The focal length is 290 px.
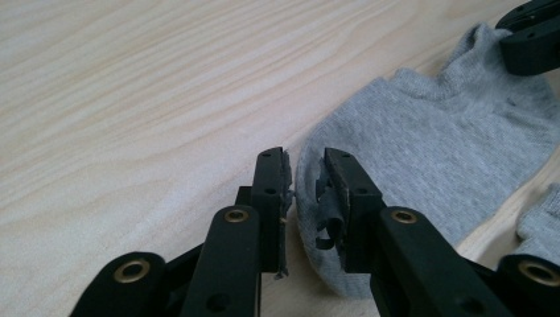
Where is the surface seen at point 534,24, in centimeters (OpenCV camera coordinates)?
(12.5, -6.5, 13.9)

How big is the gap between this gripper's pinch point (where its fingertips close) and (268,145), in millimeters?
30

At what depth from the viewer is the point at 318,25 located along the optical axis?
18.0 centimetres

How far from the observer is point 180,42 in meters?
0.17

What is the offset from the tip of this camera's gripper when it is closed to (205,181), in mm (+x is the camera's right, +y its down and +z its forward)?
(-42, 4, 11)

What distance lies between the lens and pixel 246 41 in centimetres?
16.8

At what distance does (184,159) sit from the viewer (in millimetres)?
129

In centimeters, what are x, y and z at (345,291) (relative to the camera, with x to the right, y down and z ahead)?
(2.2, 4.3, 9.2)

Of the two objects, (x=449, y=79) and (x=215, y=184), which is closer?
(x=215, y=184)

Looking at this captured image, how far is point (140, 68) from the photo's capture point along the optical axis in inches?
6.05

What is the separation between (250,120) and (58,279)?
0.322ft

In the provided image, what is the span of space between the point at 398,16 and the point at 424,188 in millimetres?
133

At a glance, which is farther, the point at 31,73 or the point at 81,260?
the point at 31,73

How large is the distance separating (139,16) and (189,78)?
0.206 feet

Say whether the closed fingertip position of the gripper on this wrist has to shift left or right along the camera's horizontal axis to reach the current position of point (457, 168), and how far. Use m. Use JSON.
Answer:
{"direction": "right", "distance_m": 0.065}

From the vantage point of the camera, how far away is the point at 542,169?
13.1 cm

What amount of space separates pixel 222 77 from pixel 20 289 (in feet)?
0.40

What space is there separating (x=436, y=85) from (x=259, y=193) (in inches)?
4.98

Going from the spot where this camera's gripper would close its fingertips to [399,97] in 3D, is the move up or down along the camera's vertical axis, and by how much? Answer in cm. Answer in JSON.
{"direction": "up", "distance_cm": 3.7}

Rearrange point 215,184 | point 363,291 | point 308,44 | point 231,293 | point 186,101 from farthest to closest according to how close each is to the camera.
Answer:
1. point 308,44
2. point 186,101
3. point 215,184
4. point 363,291
5. point 231,293

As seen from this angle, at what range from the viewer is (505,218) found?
119 millimetres

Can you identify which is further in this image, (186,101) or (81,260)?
(186,101)

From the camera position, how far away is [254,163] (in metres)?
0.13

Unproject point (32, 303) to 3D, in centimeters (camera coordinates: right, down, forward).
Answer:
(-8.5, 5.0, 9.8)

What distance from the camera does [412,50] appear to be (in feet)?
0.57

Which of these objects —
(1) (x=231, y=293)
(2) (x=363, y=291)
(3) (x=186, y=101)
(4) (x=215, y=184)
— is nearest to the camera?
(1) (x=231, y=293)
